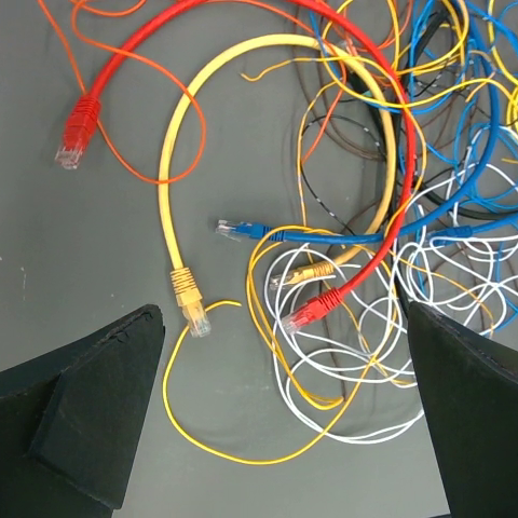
In this shot, the vertical image direction of the red plug at pixel <79, 128> with respect to the yellow plug at pixel <185, 286> is up.
from the camera's view, the red plug at pixel <79, 128> is, relative to the yellow plug at pixel <185, 286>, on the left.
